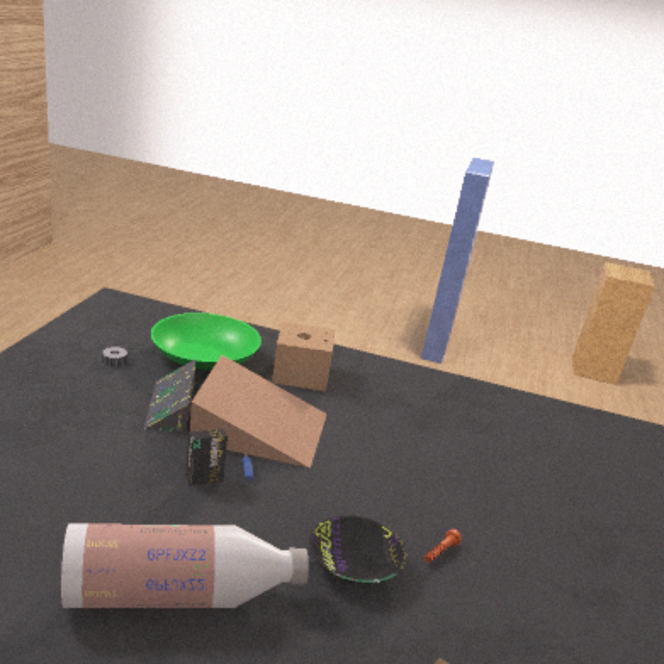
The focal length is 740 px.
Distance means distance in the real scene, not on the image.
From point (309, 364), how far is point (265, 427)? 15cm
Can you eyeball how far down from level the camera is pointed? 24 deg
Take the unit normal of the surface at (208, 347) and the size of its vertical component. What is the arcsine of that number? 88 deg
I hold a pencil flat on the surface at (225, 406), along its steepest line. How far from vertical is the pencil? 70 deg
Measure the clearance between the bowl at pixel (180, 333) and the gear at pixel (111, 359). 3cm
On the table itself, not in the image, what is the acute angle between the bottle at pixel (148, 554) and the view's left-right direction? 10 deg
